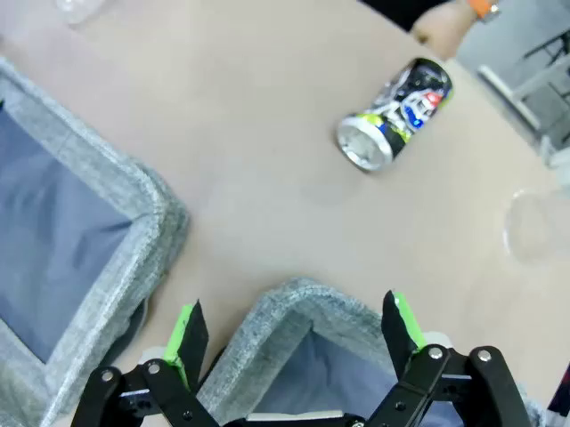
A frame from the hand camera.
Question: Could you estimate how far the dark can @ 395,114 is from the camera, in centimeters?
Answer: approximately 23.7 centimeters

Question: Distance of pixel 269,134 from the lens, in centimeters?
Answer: approximately 26.3 centimeters

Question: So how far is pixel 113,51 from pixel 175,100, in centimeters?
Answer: approximately 9.4 centimeters

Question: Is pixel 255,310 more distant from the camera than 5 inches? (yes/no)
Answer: yes

